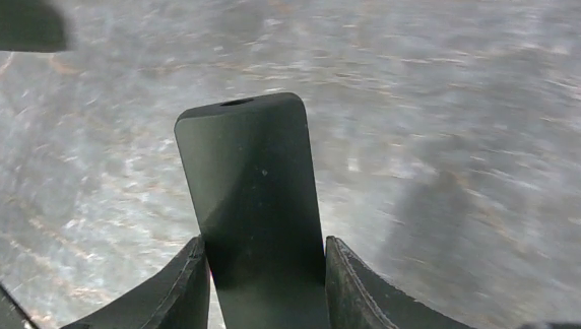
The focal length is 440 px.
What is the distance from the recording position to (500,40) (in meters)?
0.229

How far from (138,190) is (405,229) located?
183 millimetres

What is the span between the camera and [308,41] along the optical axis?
269 millimetres

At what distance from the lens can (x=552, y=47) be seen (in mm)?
220

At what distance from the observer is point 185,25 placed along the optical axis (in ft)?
1.002

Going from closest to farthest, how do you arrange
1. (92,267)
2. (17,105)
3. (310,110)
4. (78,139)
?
(310,110) < (92,267) < (78,139) < (17,105)

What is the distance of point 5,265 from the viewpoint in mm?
347

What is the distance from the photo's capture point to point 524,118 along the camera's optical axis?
8.65 inches

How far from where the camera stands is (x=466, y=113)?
230 mm

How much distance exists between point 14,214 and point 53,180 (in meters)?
0.052

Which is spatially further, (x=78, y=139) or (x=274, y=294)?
(x=78, y=139)

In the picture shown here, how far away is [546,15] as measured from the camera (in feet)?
0.730

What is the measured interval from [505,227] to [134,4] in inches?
11.30

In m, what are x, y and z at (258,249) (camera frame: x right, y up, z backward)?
(-0.010, -0.026, -0.134)

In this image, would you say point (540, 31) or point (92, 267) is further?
point (92, 267)

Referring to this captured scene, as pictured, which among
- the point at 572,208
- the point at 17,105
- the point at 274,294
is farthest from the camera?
the point at 17,105

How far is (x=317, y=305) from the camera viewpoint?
0.145 meters

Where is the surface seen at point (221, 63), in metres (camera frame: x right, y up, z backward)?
(-0.045, 0.066, -0.290)

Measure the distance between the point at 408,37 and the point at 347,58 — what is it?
0.035 metres

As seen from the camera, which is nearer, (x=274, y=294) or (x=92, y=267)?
(x=274, y=294)

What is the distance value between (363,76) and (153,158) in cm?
15.1

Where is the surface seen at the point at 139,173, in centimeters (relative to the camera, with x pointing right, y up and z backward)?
(-10.6, -0.6, -30.5)
